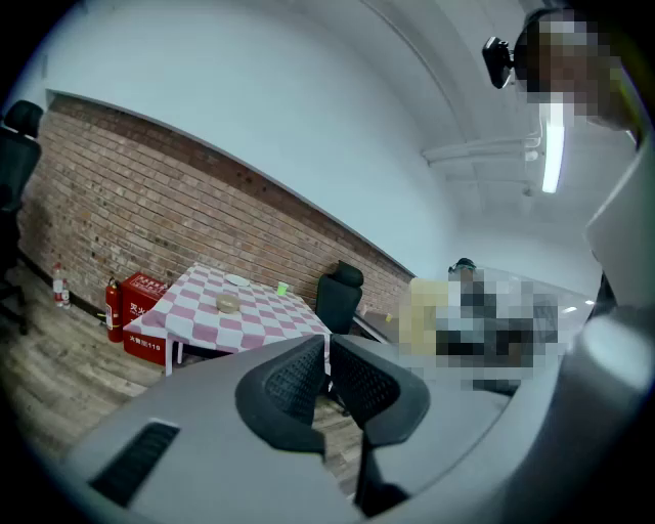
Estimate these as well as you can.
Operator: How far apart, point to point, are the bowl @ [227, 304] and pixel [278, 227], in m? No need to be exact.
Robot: 0.70
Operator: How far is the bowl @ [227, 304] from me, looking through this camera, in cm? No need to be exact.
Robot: 60
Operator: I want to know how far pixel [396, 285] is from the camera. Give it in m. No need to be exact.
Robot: 2.16
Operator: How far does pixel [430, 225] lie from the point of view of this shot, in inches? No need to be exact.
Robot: 79
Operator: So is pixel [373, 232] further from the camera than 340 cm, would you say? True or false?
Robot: False.
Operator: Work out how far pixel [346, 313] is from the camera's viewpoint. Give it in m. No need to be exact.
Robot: 1.45
